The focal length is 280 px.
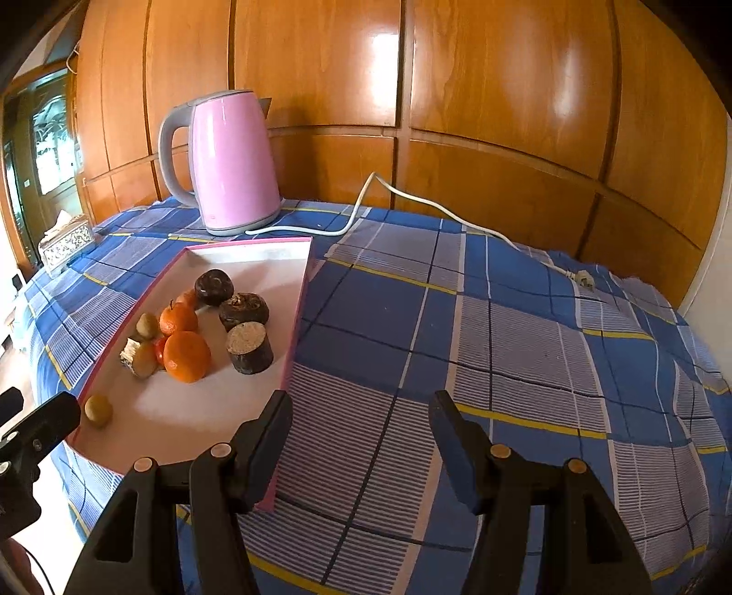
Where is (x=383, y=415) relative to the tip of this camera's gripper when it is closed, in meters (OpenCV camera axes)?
(0.016, 0.031, 0.062)

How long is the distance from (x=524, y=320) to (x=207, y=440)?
0.323 metres

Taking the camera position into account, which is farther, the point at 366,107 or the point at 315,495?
the point at 366,107

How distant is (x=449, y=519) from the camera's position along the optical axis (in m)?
0.130

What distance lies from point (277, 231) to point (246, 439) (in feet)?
1.243

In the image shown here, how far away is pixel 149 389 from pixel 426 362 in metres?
0.240

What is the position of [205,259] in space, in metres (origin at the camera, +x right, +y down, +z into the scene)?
(-0.205, -0.080, 0.329)

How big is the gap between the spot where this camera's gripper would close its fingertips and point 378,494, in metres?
0.071

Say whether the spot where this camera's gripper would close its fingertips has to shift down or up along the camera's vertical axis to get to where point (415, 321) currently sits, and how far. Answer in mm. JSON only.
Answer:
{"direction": "up", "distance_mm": 35}

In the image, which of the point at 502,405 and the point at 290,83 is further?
the point at 290,83

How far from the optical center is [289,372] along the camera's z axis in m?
0.195

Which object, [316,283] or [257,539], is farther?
[316,283]

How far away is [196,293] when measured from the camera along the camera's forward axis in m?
0.255

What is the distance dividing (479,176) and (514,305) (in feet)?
0.830

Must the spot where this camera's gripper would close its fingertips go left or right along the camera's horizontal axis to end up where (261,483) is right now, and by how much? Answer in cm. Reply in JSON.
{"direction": "left", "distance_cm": 3.0}

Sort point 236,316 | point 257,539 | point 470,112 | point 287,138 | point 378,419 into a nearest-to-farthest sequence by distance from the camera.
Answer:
point 257,539, point 378,419, point 236,316, point 470,112, point 287,138

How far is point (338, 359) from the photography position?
0.752 ft

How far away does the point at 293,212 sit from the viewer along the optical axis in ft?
1.515

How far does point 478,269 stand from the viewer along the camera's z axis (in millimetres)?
352

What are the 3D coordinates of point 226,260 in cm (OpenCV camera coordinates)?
(-17.3, -7.7, 33.2)

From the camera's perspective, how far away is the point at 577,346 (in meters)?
0.248

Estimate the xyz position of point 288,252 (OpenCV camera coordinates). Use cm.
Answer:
(-8.7, -8.1, 32.9)

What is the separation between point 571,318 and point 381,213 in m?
0.342

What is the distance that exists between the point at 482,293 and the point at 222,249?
32.8 cm

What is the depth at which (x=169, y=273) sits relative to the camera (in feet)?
0.938

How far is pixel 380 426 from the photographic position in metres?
0.184

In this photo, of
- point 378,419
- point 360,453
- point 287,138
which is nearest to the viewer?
point 360,453
